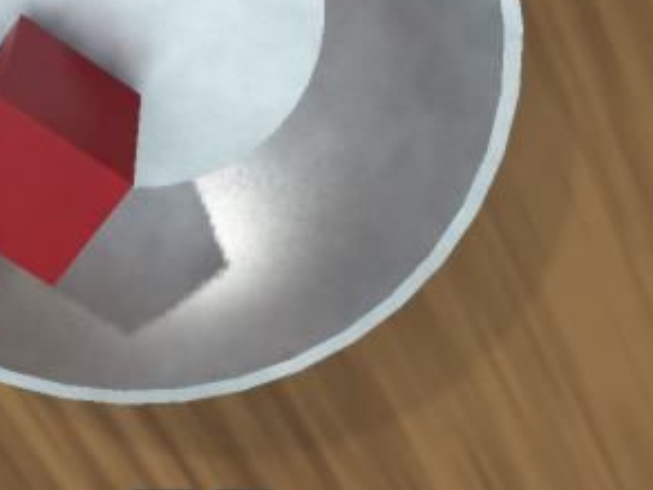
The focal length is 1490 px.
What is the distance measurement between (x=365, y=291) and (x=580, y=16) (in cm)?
6.7

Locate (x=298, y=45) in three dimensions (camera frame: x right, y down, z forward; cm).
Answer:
(-0.5, -3.7, 28.2)

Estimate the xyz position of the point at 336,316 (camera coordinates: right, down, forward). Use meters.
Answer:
(0.002, 0.013, 0.280)

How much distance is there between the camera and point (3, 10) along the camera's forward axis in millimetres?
274

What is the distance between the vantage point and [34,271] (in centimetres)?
25.5

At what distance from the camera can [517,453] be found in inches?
13.28

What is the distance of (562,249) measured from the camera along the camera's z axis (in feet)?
1.026

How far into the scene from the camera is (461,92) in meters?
0.266

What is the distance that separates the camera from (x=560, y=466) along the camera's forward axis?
1.116 ft

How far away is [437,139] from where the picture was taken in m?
0.272

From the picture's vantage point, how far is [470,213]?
26.8cm
